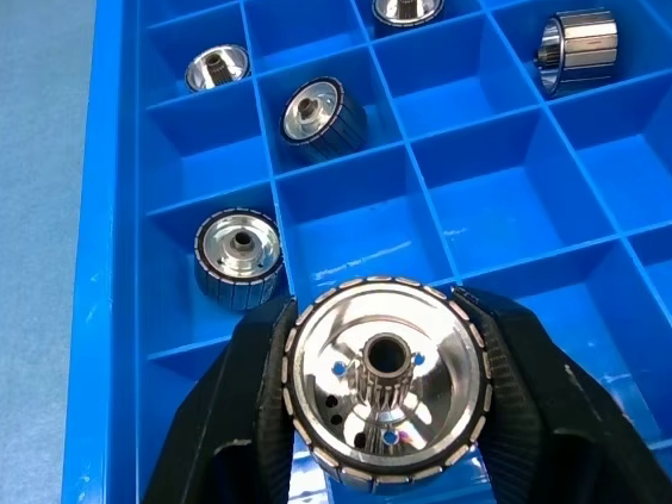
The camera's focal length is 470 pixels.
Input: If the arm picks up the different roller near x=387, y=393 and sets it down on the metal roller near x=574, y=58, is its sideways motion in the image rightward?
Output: yes
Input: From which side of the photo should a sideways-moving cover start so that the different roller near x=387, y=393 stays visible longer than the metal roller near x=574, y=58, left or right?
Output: right
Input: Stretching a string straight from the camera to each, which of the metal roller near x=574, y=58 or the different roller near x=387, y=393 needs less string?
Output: the different roller
